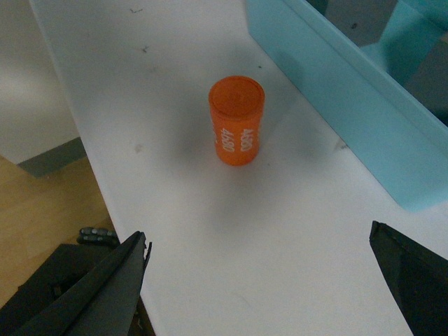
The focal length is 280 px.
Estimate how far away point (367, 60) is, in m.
0.210
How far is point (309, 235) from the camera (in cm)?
25.3
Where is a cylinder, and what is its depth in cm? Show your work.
Position in the image: (237, 120)
Edge pixels: (212, 121), (260, 121)
Apparent span = 260 − 212 = 48 px
Real span ≈ 4.0 cm
Distance = focal length × real span / apparent span = 280 × 4.0 / 48 = 23.3 cm
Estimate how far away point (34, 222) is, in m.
1.123
